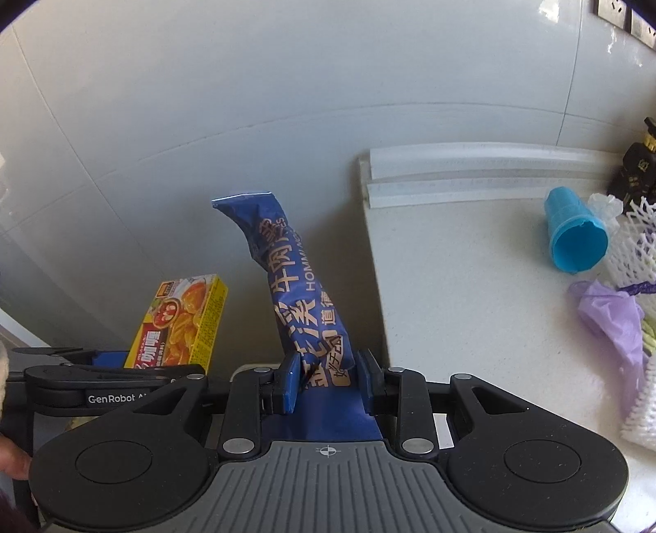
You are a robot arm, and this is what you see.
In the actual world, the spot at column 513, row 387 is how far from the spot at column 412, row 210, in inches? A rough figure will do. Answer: Around 8 in, point to point.
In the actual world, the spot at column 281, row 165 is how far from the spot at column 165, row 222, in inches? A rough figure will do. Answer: Around 7 in, point to point.
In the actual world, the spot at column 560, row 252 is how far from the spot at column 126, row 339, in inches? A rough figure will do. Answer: Around 32 in, point to point.
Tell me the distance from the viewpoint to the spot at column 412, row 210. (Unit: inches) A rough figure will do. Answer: That's 12 in.
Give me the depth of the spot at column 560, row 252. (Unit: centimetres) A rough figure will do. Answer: 23 cm, roughly.
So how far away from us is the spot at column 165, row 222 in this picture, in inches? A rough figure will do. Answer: It's 14 in away.
